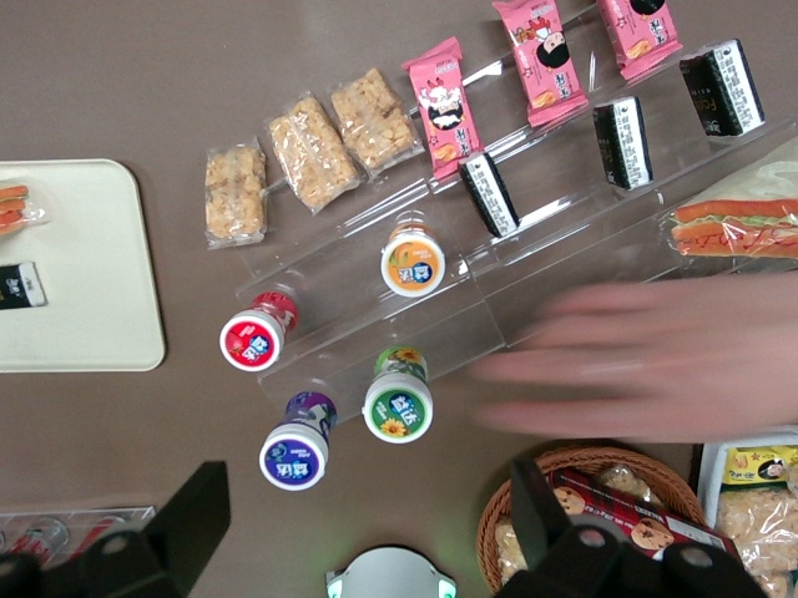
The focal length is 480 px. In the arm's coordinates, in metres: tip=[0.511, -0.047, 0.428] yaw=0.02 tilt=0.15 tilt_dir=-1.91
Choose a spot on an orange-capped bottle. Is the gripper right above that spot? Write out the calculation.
Orange-capped bottle: pixel (414, 267)
Spot straight below the gripper: (410, 277)
Error right in the image ≈ 0.003 m
Error up in the image ≈ 0.009 m
Image right, in the arm's axes = (cos(yaw), sin(yaw)) = (cos(0.02), sin(0.02)) = (1.000, 0.020)
Image up, in the arm's axes = (-sin(yaw), cos(yaw)) = (-0.020, 1.000)
Move = error right × image right + error up × image up = 0.003 × (1.000, 0.020) + 0.009 × (-0.020, 1.000) = (0.003, 0.009) m
New position = tip + move = (0.511, -0.047) + (0.003, 0.009) = (0.514, -0.038) m
Distance to move = √(0.003² + 0.009²) = 0.009 m
Lined up (within 0.02 m)? 0.009 < 0.02, so yes
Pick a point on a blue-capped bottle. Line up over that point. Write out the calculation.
Blue-capped bottle: pixel (296, 454)
Spot straight below the gripper: (410, 277)
Error right in the image ≈ -0.094 m
Error up in the image ≈ -0.132 m
Image right, in the arm's axes = (cos(yaw), sin(yaw)) = (cos(0.02), sin(0.02)) = (1.000, 0.020)
Image up, in the arm's axes = (-sin(yaw), cos(yaw)) = (-0.020, 1.000)
Move = error right × image right + error up × image up = -0.094 × (1.000, 0.020) + (-0.132) × (-0.020, 1.000) = (-0.091, -0.134) m
New position = tip + move = (0.511, -0.047) + (-0.091, -0.134) = (0.420, -0.181) m
Distance to move = √((-0.091)² + (-0.134)²) = 0.162 m
Lined up before moving (within 0.02 m)? 0.162 ≥ 0.02, so no
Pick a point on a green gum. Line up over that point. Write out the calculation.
Green gum: pixel (399, 404)
Spot straight below the gripper: (410, 277)
Error right in the image ≈ -0.008 m
Error up in the image ≈ -0.087 m
Image right, in the arm's axes = (cos(yaw), sin(yaw)) = (cos(0.02), sin(0.02)) = (1.000, 0.020)
Image up, in the arm's axes = (-sin(yaw), cos(yaw)) = (-0.020, 1.000)
Move = error right × image right + error up × image up = -0.008 × (1.000, 0.020) + (-0.087) × (-0.020, 1.000) = (-0.006, -0.087) m
New position = tip + move = (0.511, -0.047) + (-0.006, -0.087) = (0.505, -0.134) m
Distance to move = √((-0.006)² + (-0.087)²) = 0.087 m
Lined up before moving (within 0.02 m)? 0.087 ≥ 0.02, so no
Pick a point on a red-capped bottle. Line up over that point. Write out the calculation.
Red-capped bottle: pixel (252, 338)
Spot straight below the gripper: (410, 277)
Error right in the image ≈ -0.144 m
Error up in the image ≈ -0.053 m
Image right, in the arm's axes = (cos(yaw), sin(yaw)) = (cos(0.02), sin(0.02)) = (1.000, 0.020)
Image up, in the arm's axes = (-sin(yaw), cos(yaw)) = (-0.020, 1.000)
Move = error right × image right + error up × image up = -0.144 × (1.000, 0.020) + (-0.053) × (-0.020, 1.000) = (-0.143, -0.056) m
New position = tip + move = (0.511, -0.047) + (-0.143, -0.056) = (0.368, -0.103) m
Distance to move = √((-0.143)² + (-0.056)²) = 0.154 m
Lined up before moving (within 0.02 m)? 0.154 ≥ 0.02, so no
